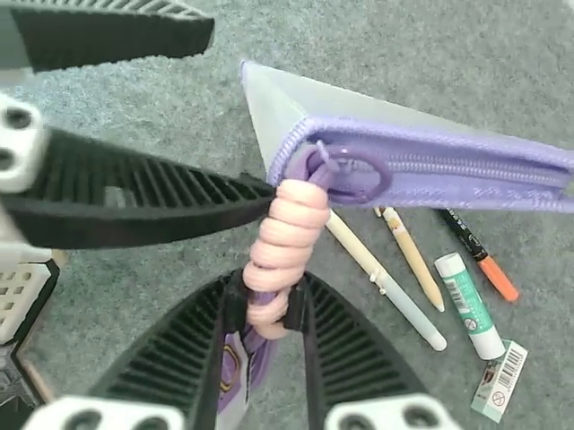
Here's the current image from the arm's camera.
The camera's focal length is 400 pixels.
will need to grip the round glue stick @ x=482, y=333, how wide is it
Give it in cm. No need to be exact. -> 2 cm
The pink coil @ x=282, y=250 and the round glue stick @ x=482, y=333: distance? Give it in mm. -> 257 mm
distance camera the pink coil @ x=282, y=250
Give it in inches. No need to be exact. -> 4 in
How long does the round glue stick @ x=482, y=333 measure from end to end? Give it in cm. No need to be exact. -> 8 cm
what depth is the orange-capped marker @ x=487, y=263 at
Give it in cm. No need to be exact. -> 31 cm
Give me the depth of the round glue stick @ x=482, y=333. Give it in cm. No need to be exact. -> 30 cm
